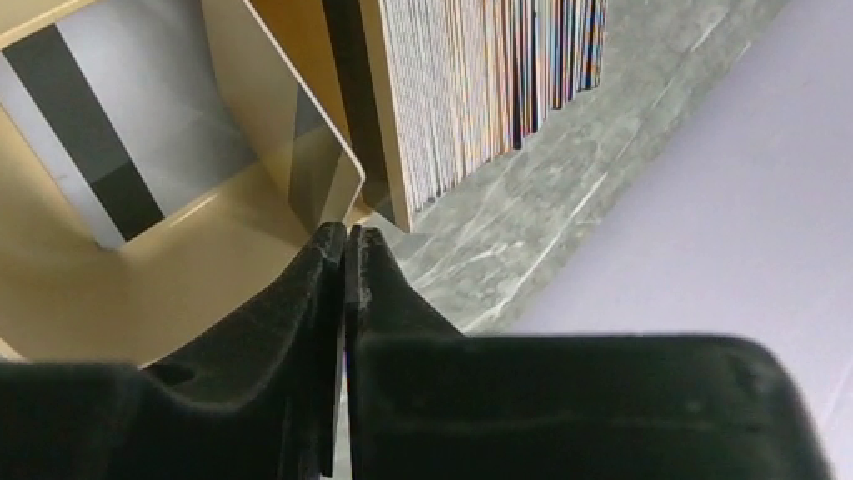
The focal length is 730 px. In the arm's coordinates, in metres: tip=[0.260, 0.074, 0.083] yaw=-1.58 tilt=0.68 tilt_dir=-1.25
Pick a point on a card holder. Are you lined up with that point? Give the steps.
Card holder: at (75, 284)
Where the gripper would land, going straight down: (194, 85)
Gap right in the picture ≈ -0.047 m
Gap up in the picture ≈ -0.041 m
Picture right, in the arm's axes = (cos(yaw), sin(yaw)) = (cos(-1.58), sin(-1.58)) = (-0.009, -1.000)
Picture up, in the arm's axes = (-sin(yaw), cos(yaw)) = (1.000, -0.009)
Move = gap right × picture right + gap up × picture up = -0.047 × (-0.009, -1.000) + (-0.041) × (1.000, -0.009) = (-0.041, 0.047) m
Goal = tip + move = (0.260, 0.074) + (-0.041, 0.047) = (0.219, 0.121) m
Length of the move = √((-0.041)² + 0.047²) = 0.062 m
Lined up (within 0.02 m)? 0.062 ≥ 0.02, so no
